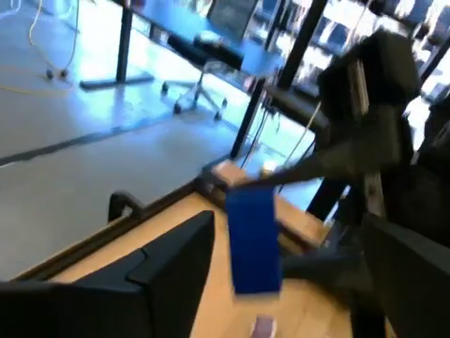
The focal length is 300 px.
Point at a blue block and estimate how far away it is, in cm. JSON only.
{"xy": [250, 202], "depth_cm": 9.8}
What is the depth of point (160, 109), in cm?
273.4
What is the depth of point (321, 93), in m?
0.202
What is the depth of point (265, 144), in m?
2.741
